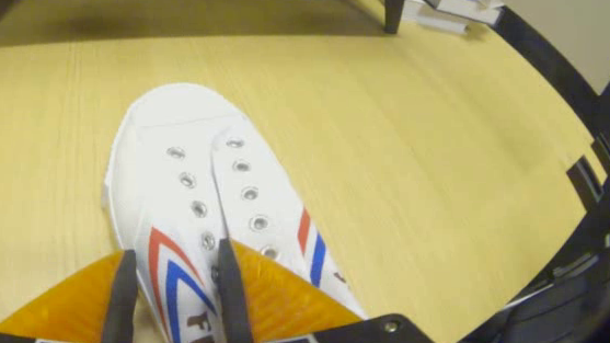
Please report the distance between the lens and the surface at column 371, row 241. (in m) 0.250 meters.
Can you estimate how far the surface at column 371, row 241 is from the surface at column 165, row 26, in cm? 29.3 centimeters.
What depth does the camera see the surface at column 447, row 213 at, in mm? 294 millimeters.
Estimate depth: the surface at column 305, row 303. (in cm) 11.7 centimeters.
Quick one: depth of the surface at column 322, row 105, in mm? 312 millimeters.
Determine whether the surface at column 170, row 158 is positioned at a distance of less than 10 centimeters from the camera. No.
